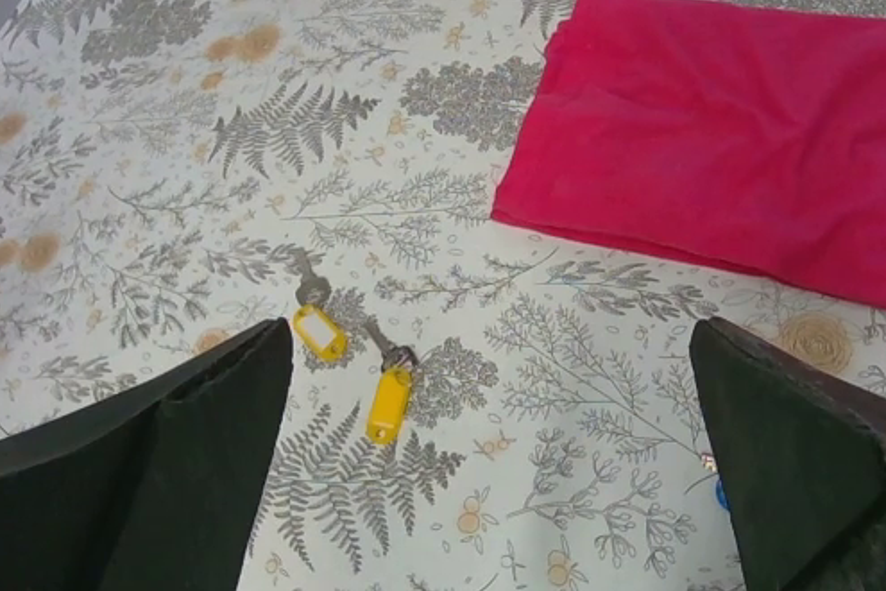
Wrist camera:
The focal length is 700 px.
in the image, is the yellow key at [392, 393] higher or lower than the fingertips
Lower
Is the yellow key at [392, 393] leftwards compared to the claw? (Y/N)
Y
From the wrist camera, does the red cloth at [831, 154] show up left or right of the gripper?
Right
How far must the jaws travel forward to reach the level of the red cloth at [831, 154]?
232 millimeters
